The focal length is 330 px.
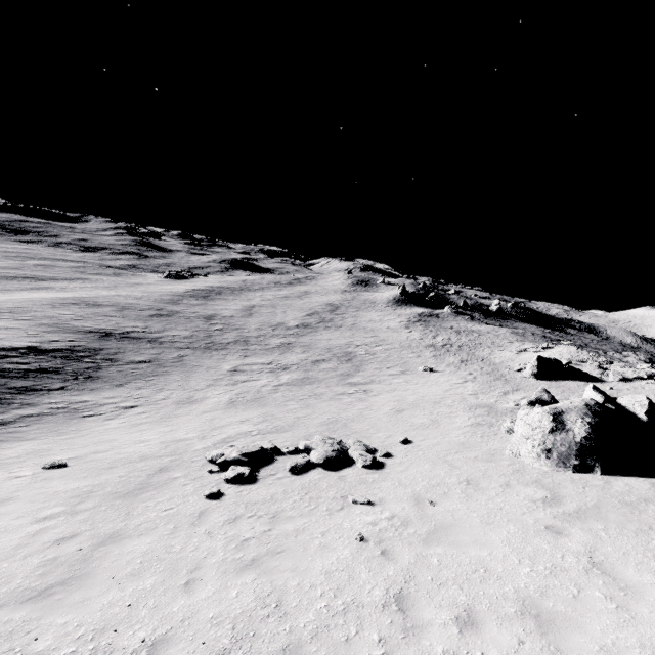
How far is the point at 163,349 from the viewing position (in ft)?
114

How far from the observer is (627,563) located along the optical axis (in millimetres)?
6695

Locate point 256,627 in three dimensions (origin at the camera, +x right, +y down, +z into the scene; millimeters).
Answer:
(-1216, 5134, 5598)

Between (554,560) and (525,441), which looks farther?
(525,441)

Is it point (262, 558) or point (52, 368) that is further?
point (52, 368)

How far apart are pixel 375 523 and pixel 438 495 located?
2.51 metres

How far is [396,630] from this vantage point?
540 centimetres

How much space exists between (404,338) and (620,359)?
25837 millimetres

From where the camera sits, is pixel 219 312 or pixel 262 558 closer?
pixel 262 558

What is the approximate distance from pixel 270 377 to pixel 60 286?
71.8m

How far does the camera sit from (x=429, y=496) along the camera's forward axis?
991 centimetres

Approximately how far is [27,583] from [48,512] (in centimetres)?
349

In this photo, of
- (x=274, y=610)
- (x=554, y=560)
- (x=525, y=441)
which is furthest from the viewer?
(x=525, y=441)

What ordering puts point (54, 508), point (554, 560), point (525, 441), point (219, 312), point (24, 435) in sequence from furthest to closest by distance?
point (219, 312) → point (24, 435) → point (525, 441) → point (54, 508) → point (554, 560)

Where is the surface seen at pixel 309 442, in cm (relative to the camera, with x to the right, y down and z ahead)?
(-75, 481, 1369)

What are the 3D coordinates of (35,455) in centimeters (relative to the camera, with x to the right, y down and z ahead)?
(-1263, 555, 1416)

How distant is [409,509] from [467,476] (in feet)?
10.4

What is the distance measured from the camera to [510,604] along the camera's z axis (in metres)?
5.82

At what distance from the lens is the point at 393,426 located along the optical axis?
57.6ft

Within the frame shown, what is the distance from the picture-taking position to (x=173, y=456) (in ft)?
45.9

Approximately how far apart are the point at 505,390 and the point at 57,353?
37827 mm

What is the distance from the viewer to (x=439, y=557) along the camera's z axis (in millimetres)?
7164

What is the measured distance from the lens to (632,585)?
610 centimetres
